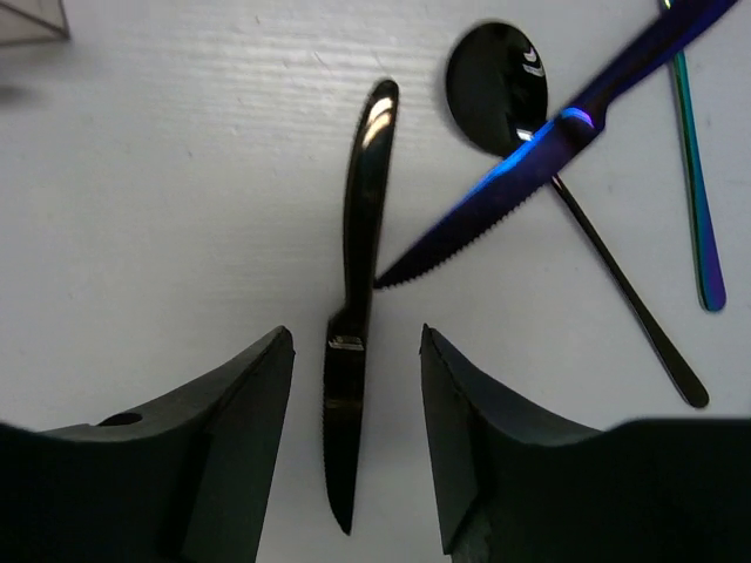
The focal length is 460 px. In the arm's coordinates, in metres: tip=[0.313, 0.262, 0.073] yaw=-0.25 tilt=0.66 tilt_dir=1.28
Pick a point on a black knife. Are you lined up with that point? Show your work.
Black knife: at (369, 158)
Where the gripper would land if it went straight down: (357, 297)
Error right in the image ≈ 0.004 m
Error up in the image ≈ 0.060 m
Image right, in the arm's axes = (cos(yaw), sin(yaw)) = (cos(-0.25), sin(-0.25)) = (0.969, -0.247)
Image up, in the arm's axes = (-sin(yaw), cos(yaw)) = (0.247, 0.969)
Move = error right × image right + error up × image up = 0.004 × (0.969, -0.247) + 0.060 × (0.247, 0.969) = (0.019, 0.057) m
Target = tip + move = (0.313, 0.262) + (0.019, 0.057) = (0.332, 0.319) m
Distance to move = √(0.019² + 0.057²) = 0.060 m
Lined up (within 0.02 m)? 0.060 ≥ 0.02, so no
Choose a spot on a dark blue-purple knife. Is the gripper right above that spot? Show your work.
Dark blue-purple knife: at (577, 123)
Where the gripper would land if it went straight down: (357, 297)
Error right in the image ≈ 0.089 m
Error up in the image ≈ 0.074 m
Image right, in the arm's axes = (cos(yaw), sin(yaw)) = (cos(-0.25), sin(-0.25)) = (0.969, -0.247)
Image up, in the arm's axes = (-sin(yaw), cos(yaw)) = (0.247, 0.969)
Move = error right × image right + error up × image up = 0.089 × (0.969, -0.247) + 0.074 × (0.247, 0.969) = (0.105, 0.050) m
Target = tip + move = (0.313, 0.262) + (0.105, 0.050) = (0.418, 0.312) m
Distance to move = √(0.105² + 0.050²) = 0.116 m
Lined up (within 0.02 m)? 0.116 ≥ 0.02, so no
